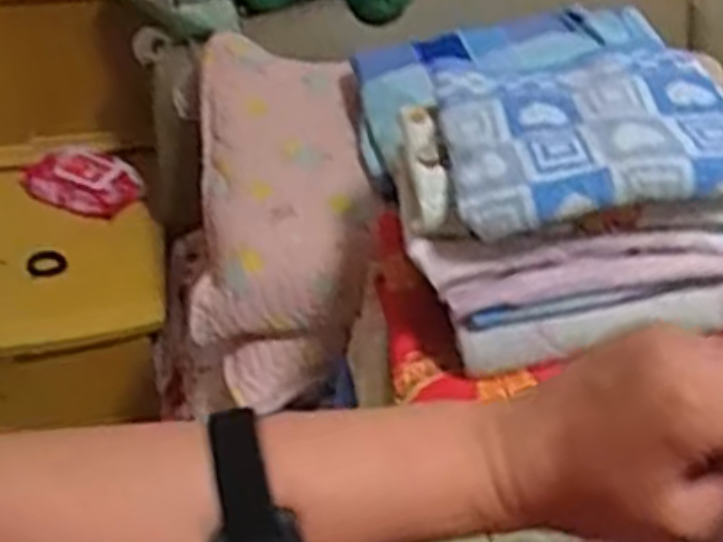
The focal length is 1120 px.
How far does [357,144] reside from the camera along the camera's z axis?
52.78 inches

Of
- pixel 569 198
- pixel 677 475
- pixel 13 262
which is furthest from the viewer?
pixel 13 262

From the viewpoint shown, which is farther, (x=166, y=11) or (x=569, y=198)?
(x=166, y=11)

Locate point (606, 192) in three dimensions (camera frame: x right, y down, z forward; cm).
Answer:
(20.3, -6.5, 94.9)

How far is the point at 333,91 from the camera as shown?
4.459 feet

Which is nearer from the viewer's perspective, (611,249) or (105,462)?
(105,462)

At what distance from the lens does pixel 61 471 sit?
410 mm

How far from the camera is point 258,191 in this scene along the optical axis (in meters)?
1.269

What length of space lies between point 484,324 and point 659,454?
61.7 cm

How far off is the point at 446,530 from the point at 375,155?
910 mm

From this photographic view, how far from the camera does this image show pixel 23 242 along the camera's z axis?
1.578 meters

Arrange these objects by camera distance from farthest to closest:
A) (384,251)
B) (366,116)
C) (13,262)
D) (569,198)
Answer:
(13,262) > (366,116) > (384,251) > (569,198)

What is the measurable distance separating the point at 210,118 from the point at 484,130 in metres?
0.520

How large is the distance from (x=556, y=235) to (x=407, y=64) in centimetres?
41.4

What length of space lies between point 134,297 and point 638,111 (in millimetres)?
796

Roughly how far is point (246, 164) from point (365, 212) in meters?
0.199

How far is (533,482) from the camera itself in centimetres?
43.1

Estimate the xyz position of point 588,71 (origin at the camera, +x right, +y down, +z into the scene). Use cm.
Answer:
(21.6, -19.0, 108.3)

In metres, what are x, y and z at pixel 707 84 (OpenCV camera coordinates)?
(0.315, -0.170, 1.044)

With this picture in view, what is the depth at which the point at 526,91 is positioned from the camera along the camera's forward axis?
1058mm

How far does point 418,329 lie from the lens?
108.9 cm

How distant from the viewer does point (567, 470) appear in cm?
42.4

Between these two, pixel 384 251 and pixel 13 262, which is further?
pixel 13 262
